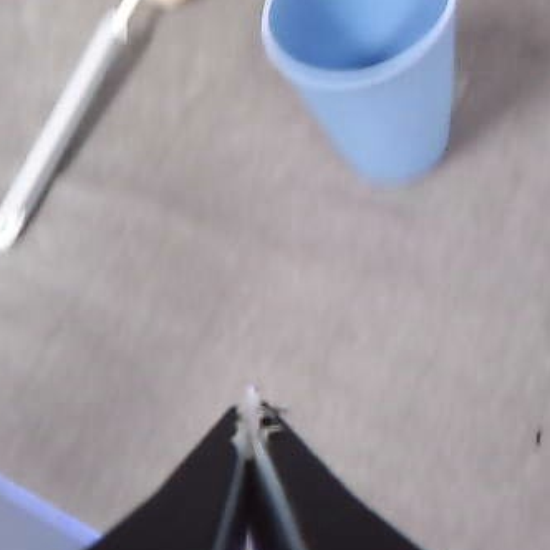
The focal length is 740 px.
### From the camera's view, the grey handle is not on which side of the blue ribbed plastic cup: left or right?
right

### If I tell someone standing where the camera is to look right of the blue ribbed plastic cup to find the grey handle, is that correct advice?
no

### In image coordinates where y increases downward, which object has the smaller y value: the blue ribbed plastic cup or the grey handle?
the blue ribbed plastic cup

